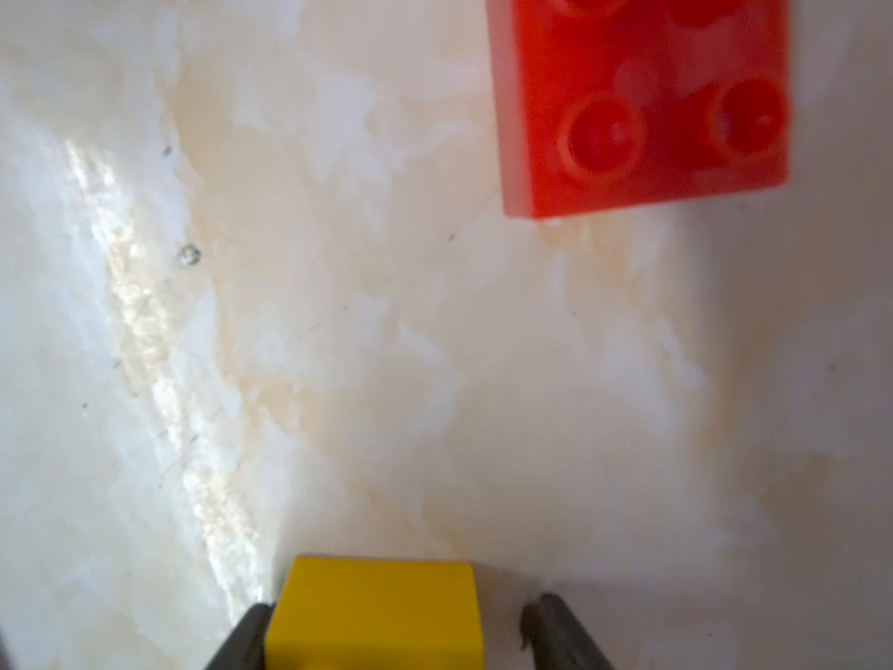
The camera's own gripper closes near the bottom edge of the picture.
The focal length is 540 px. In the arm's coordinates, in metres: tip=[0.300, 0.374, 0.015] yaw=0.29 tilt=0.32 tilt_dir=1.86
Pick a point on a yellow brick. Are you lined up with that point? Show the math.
Yellow brick: pixel (373, 642)
Where the gripper would land: (412, 639)
Gap right in the picture: about -0.007 m
Gap up in the picture: about 0.009 m
Picture right, in the arm's axes = (cos(yaw), sin(yaw)) = (cos(0.29), sin(0.29)) = (0.958, 0.286)
Picture up, in the arm's axes = (-sin(yaw), cos(yaw)) = (-0.286, 0.958)
Move = gap right * picture right + gap up * picture up = -0.007 * (0.958, 0.286) + 0.009 * (-0.286, 0.958) = (-0.009, 0.007) m
New position = tip + move = (0.300, 0.374) + (-0.009, 0.007) = (0.291, 0.381) m
Distance to move = sqrt((-0.009)^2 + 0.007^2) = 0.011 m
Lined up (within 0.02 m)? 0.011 < 0.02, so yes
